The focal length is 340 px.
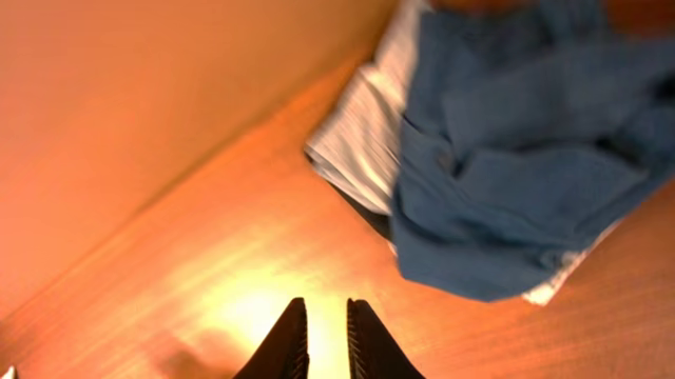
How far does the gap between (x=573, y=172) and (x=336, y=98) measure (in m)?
0.315

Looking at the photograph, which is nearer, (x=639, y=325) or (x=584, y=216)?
(x=584, y=216)

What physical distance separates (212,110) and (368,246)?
28.1 cm

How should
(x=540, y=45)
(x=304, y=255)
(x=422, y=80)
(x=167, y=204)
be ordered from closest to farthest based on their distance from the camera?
(x=540, y=45) < (x=422, y=80) < (x=304, y=255) < (x=167, y=204)

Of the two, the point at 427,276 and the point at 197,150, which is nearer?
the point at 427,276

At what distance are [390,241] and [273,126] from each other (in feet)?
0.855

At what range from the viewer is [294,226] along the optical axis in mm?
479

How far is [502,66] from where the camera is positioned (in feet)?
0.761

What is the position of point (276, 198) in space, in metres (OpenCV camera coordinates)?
(-0.084, 0.014, 0.499)

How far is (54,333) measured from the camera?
2.336 ft

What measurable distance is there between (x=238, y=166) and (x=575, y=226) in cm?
44.3

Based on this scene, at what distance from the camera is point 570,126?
0.760 ft

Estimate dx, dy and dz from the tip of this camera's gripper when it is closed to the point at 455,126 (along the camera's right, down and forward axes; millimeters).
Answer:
(86, -79, 148)

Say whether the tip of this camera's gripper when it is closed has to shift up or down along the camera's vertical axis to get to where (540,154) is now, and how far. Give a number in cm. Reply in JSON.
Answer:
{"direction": "up", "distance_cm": 5.8}

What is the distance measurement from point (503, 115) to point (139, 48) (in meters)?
0.339

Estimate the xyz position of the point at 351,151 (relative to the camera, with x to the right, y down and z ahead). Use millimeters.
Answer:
(19, -41, 377)

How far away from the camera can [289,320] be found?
76 millimetres

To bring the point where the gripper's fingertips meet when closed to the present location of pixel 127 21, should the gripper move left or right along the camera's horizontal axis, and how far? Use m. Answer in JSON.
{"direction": "left", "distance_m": 0.188}

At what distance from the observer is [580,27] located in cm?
23.5

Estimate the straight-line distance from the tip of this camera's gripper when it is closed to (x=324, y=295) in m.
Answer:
0.364

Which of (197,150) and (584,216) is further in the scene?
(197,150)

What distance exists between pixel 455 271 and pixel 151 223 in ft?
1.785

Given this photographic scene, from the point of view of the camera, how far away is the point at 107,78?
0.351 meters

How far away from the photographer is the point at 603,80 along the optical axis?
0.216 m

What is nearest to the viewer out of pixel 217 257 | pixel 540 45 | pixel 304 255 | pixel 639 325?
pixel 540 45

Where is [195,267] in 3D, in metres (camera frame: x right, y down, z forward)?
(-0.225, 0.129, 0.553)

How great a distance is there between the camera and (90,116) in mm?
387
